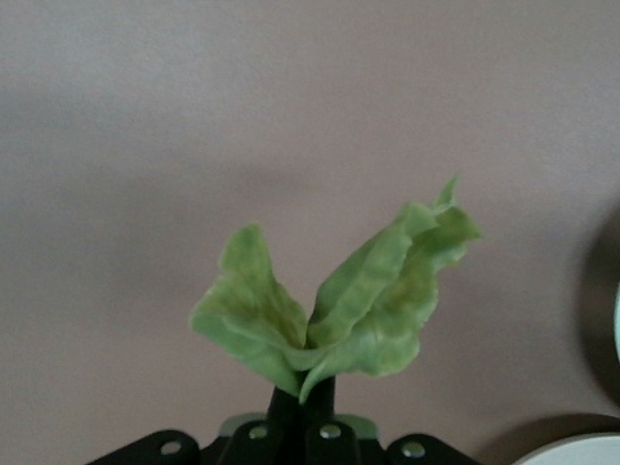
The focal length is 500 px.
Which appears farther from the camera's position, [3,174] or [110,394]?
[110,394]

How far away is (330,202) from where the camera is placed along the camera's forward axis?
0.315 metres

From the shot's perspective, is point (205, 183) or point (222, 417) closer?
point (205, 183)

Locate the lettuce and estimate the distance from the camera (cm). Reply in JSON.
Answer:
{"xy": [361, 305], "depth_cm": 13.9}

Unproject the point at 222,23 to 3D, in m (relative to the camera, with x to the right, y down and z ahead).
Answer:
(-0.053, -0.127, 0.302)

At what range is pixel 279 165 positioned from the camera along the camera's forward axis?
314 mm

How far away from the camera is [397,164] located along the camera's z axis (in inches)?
12.05

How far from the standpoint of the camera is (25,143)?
33.0 cm

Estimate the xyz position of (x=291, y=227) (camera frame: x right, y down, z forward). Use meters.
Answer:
(-0.011, -0.003, 0.320)

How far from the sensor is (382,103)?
30.0 cm

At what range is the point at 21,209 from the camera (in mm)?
338

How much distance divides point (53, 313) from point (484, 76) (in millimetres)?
321

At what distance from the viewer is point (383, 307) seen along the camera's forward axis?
14.2 centimetres

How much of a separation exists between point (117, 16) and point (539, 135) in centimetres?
26.7

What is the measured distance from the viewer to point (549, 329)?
12.37 inches

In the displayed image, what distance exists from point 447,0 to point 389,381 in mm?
242

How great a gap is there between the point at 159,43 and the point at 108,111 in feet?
0.176

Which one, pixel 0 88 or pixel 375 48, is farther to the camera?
pixel 0 88
